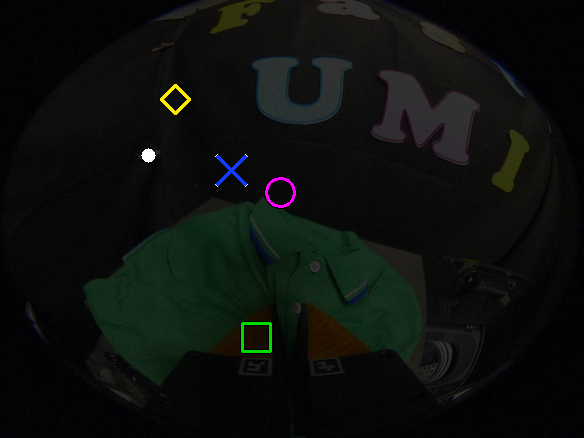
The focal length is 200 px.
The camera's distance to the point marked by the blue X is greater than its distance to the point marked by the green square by 70 cm.
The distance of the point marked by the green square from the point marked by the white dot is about 95 cm.
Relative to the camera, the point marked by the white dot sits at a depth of 67 cm.
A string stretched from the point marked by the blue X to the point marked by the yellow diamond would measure 51 cm.
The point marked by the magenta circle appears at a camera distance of 79 cm.
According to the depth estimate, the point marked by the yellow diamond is 58 cm from the camera.
